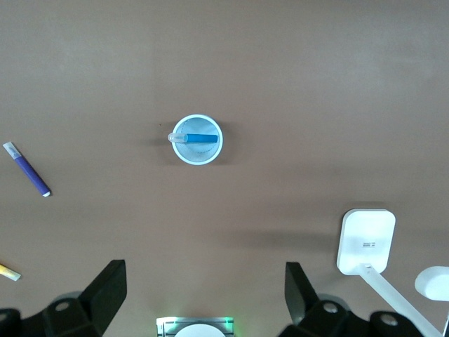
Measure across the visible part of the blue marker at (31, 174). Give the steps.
True size ≈ 13.3 cm
Edge pixels: (7, 143), (48, 195)
Apparent size = √((48 − 7)² + (195 − 143)²) = 66 px
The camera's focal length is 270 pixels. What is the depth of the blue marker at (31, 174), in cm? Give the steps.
Distance from the camera = focal length × true size ÷ apparent size = 270 × 13.3 ÷ 66 = 54.4 cm
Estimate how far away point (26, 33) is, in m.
0.514
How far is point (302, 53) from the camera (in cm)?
54.1
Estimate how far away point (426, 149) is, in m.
0.601
